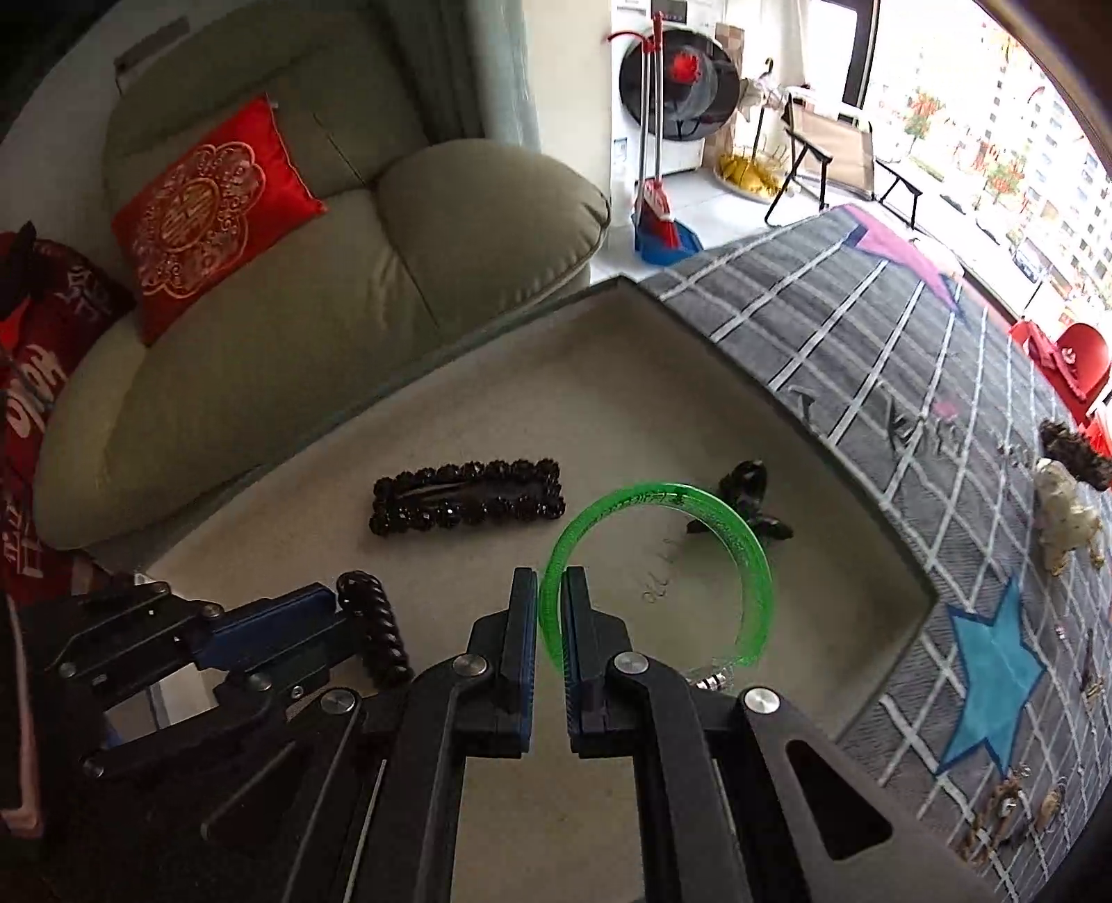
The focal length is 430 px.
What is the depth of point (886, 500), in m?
0.163
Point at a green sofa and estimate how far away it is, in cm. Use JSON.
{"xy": [313, 278], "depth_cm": 41.2}
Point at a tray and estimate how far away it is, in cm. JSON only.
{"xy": [800, 612], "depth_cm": 14.0}
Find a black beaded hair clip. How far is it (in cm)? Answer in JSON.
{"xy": [466, 497], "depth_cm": 16.7}
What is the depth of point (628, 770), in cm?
12.0
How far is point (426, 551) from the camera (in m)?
0.164
